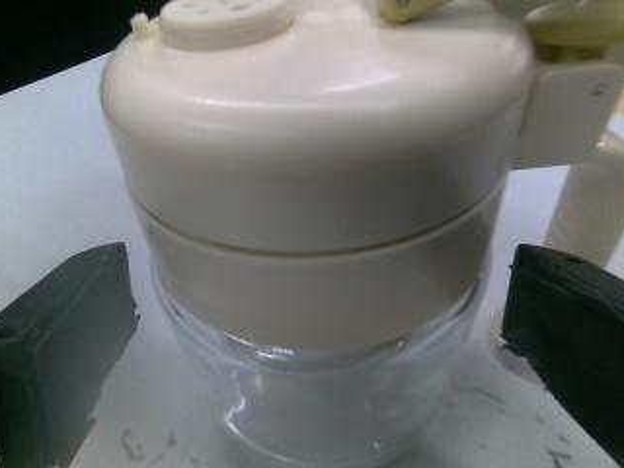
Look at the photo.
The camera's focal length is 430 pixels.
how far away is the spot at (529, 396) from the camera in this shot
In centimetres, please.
~14.0 centimetres

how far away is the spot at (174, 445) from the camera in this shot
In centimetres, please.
~13.2 centimetres

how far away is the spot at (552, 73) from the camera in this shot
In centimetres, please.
~8.4 centimetres

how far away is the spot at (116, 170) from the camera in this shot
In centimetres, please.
~25.3 centimetres

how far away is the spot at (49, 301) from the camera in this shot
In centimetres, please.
~5.6 centimetres

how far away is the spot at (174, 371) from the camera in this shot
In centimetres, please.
~15.1 centimetres

